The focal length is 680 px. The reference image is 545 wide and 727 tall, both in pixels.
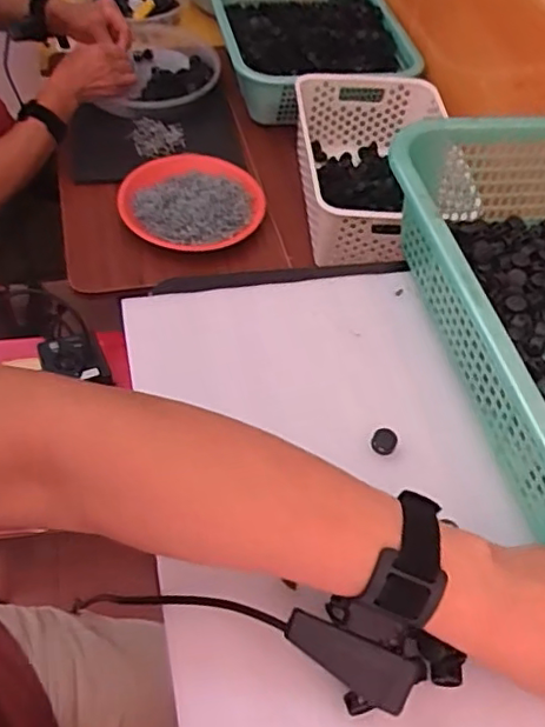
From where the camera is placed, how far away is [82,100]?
102.2 centimetres

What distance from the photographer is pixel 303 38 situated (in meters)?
1.160

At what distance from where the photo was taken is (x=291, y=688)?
378 mm

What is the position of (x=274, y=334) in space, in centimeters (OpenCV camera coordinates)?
(0.1, -2.3, 54.3)

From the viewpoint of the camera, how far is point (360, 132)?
1077 millimetres

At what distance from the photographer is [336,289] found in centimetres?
57.6

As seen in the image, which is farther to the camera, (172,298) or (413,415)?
(172,298)

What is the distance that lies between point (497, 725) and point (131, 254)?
2.360 feet

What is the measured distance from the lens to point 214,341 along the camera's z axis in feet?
1.788

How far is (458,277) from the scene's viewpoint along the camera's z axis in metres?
0.447

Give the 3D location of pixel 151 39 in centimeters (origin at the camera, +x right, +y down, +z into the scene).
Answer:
(-22.3, -59.6, 124.3)

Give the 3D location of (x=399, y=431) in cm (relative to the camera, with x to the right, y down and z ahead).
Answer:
(9.1, 4.9, 49.2)

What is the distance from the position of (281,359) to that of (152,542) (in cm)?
22.6

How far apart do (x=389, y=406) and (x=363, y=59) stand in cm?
82.3

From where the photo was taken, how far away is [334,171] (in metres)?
1.008

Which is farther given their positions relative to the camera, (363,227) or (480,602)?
(363,227)

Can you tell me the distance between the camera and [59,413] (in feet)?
1.014

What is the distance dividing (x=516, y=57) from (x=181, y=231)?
22.40 inches

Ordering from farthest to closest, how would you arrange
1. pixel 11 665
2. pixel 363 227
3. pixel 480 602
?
pixel 363 227 → pixel 11 665 → pixel 480 602

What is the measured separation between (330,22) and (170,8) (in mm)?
370

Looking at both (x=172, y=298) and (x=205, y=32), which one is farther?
(x=205, y=32)

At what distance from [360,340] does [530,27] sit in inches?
28.44

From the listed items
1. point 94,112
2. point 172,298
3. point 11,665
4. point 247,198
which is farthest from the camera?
point 94,112
